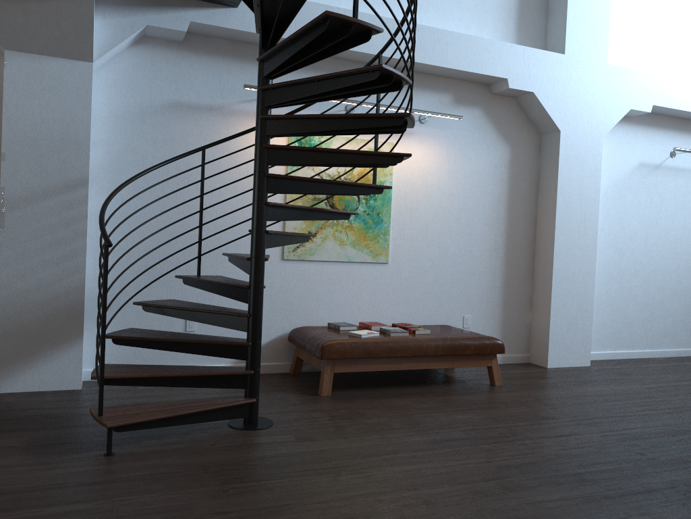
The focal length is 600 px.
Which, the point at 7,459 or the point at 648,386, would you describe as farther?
the point at 648,386

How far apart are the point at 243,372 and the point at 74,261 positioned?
1756 mm

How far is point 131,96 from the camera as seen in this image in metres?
5.02

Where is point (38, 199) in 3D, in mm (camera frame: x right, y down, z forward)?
(-2323, -456, 4523)

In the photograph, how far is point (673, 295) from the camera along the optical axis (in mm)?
7548

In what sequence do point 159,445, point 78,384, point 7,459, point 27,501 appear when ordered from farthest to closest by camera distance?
point 78,384 > point 159,445 > point 7,459 > point 27,501

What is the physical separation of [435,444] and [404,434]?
0.24 m

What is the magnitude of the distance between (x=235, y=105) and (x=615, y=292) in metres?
4.93

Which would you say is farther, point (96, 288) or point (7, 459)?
point (96, 288)

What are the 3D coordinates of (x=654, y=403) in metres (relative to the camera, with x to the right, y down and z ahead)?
(2.63, 1.22, 5.11)

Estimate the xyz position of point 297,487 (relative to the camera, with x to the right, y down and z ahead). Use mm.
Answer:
(-239, 1145, 3008)

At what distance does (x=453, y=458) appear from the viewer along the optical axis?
353 cm

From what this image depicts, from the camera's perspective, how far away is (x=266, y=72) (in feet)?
12.7

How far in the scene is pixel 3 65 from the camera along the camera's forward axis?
466 centimetres

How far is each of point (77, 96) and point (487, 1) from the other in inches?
166

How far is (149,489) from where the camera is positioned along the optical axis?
2.90 metres

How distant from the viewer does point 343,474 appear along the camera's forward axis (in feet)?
10.5

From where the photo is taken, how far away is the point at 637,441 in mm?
4017

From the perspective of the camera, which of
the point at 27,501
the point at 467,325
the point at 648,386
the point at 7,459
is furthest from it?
the point at 467,325

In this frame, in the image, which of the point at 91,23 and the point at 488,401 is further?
the point at 488,401

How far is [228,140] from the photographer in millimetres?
4838

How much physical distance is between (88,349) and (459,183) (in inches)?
154

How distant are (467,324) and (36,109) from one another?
4.47 metres
